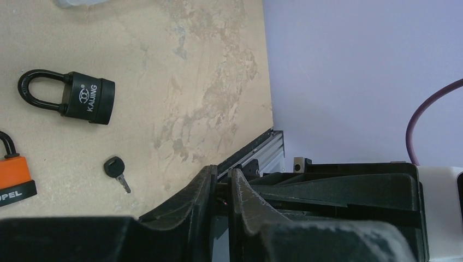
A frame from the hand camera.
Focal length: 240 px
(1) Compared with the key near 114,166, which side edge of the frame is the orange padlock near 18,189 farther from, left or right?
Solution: right
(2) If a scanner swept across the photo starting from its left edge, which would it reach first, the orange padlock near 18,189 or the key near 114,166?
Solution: the orange padlock
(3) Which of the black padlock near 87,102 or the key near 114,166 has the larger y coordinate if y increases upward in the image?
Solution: the black padlock
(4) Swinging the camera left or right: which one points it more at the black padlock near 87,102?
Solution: left
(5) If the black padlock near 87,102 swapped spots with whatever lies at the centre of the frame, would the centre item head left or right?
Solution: left
